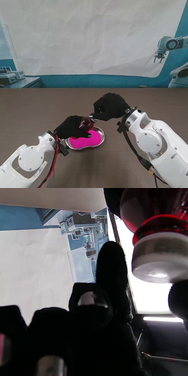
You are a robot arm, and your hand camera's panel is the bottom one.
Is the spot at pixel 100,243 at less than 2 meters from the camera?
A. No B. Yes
B

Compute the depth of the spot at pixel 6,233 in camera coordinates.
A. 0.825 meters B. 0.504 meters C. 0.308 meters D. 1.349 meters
B

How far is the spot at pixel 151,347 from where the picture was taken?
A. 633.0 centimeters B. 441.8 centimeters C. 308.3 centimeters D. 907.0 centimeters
C

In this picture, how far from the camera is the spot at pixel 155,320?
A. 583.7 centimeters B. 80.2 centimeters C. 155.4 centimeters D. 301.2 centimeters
D

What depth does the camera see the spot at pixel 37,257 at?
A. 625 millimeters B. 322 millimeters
A

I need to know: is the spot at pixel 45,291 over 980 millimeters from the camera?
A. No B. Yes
A

